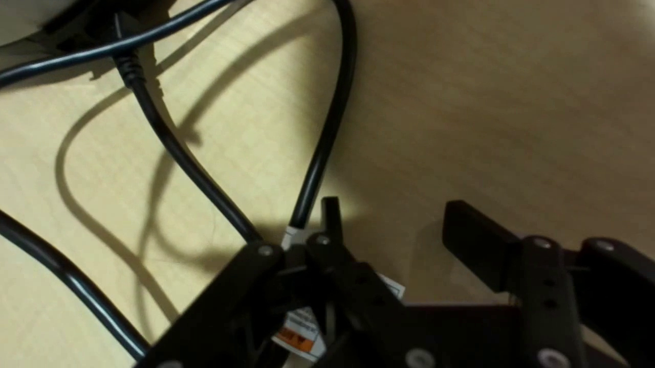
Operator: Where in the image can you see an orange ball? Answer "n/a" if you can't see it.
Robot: n/a
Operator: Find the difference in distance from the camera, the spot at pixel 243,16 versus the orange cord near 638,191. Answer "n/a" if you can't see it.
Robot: n/a
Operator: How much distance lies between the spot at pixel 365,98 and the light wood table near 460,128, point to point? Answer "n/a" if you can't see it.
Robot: 48 millimetres
